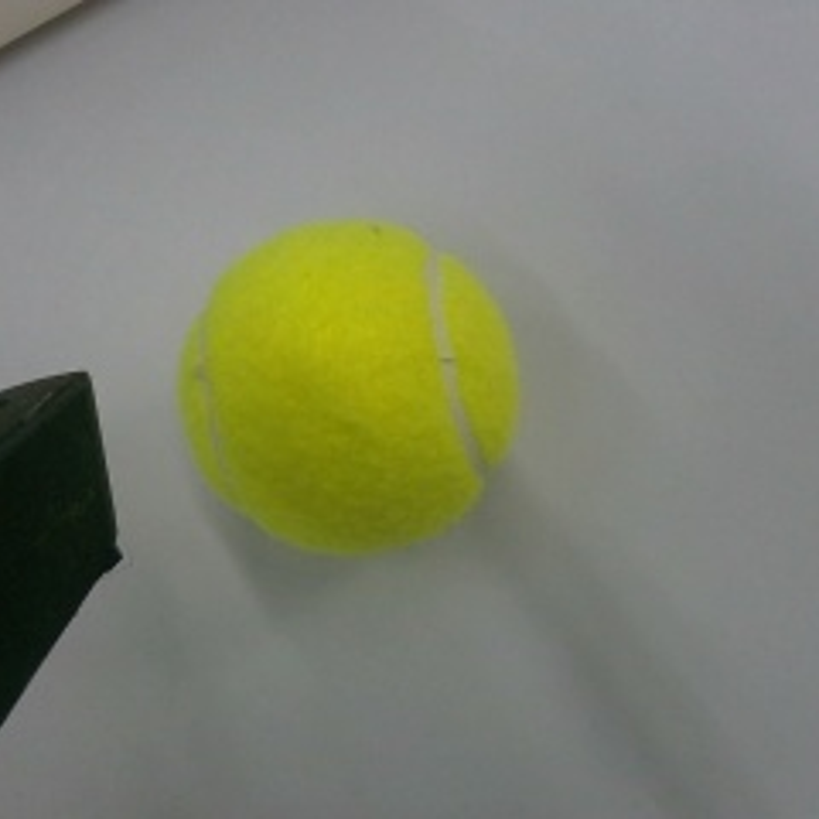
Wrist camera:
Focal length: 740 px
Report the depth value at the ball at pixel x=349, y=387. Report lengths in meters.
0.13 m.

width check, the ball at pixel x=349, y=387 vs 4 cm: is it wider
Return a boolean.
True

